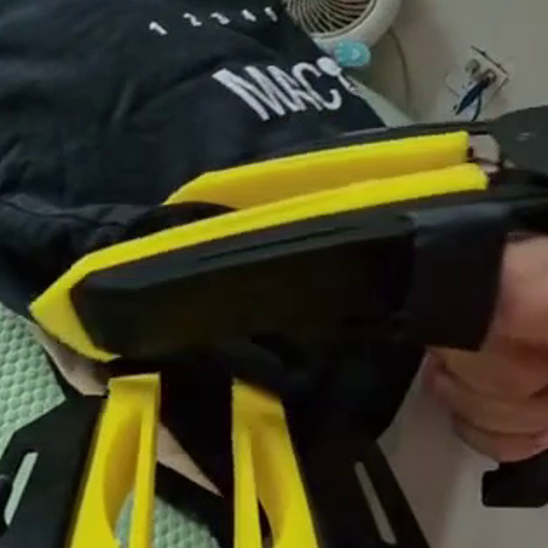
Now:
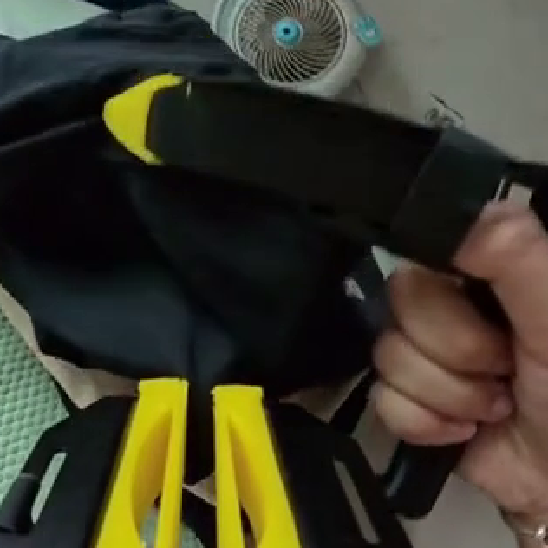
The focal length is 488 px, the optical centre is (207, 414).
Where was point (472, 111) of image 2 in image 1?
[517, 64]
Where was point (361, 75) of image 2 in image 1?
[396, 25]
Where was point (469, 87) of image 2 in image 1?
[513, 39]
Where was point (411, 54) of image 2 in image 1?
[450, 4]
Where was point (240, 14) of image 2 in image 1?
out of view
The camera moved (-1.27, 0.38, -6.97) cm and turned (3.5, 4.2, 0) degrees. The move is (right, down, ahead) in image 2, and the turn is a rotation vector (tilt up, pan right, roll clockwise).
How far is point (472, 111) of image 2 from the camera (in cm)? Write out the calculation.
In image 1: (517, 64)
Lens distortion: too large to triangulate
Depth ≈ 102.6 cm
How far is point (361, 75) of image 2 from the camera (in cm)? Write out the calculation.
In image 1: (396, 25)
Lens distortion: too large to triangulate
Depth ≈ 108.5 cm
